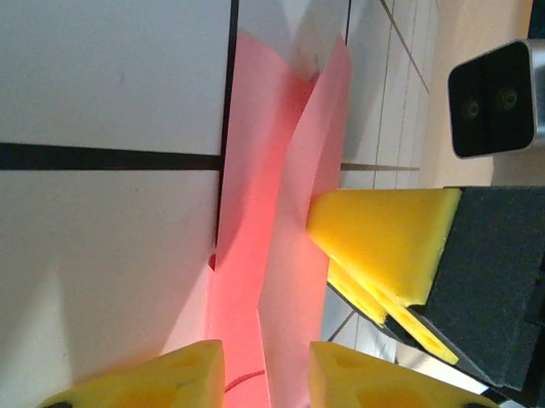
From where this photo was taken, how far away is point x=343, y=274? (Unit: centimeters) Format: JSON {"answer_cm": 15.5}
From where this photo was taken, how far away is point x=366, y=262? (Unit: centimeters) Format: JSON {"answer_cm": 11.3}
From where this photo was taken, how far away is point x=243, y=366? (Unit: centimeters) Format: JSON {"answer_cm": 13.1}
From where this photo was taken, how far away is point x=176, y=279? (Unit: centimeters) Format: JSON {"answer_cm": 9.6}
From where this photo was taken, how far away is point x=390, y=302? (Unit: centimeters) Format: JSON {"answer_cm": 11.9}
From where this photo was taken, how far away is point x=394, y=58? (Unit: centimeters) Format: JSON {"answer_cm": 30.3}
